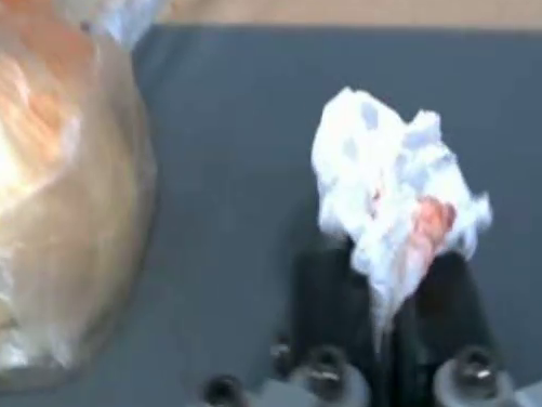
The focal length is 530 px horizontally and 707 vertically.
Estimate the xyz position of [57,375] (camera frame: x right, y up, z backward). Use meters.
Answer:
(-0.056, -0.034, -0.142)

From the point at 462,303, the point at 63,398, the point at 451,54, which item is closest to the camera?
the point at 462,303

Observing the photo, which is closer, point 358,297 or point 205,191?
point 358,297

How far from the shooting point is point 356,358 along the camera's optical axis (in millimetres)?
98

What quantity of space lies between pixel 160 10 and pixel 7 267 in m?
0.142

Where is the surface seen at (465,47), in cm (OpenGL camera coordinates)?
(7.8, 4.7, -20.6)

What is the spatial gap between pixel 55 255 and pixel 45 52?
0.039m

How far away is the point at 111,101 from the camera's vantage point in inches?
6.01

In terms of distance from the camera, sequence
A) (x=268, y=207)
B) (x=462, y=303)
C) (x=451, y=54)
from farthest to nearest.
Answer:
(x=451, y=54) > (x=268, y=207) > (x=462, y=303)

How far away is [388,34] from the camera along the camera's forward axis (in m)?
0.218

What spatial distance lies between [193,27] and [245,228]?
102mm

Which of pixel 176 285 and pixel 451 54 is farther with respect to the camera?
pixel 451 54

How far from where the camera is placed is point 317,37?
0.224m

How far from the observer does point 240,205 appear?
6.74 inches

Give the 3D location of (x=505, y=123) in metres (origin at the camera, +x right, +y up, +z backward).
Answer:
(0.082, 0.021, -0.177)

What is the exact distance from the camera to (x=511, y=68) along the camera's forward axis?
195 mm

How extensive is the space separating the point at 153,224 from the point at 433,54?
11.9 centimetres

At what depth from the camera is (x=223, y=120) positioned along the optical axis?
0.651 ft

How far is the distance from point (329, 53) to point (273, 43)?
0.025 metres

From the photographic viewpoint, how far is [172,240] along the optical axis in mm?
166

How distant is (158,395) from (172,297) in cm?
2.5

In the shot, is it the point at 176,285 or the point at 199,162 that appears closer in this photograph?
the point at 176,285

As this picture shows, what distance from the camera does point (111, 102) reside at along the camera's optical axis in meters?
0.153
